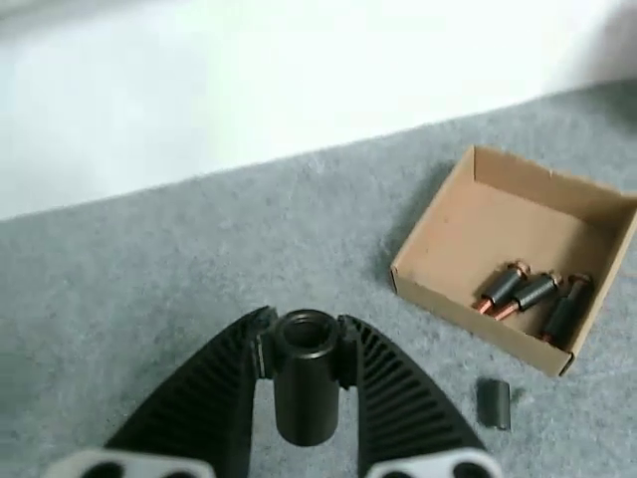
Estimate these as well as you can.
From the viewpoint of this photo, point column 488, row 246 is 42.4 cm away.
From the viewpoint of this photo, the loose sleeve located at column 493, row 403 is 34.1 cm away.
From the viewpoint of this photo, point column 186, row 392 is 9.0 cm away.
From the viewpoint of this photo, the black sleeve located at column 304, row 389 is 11.3 cm away.
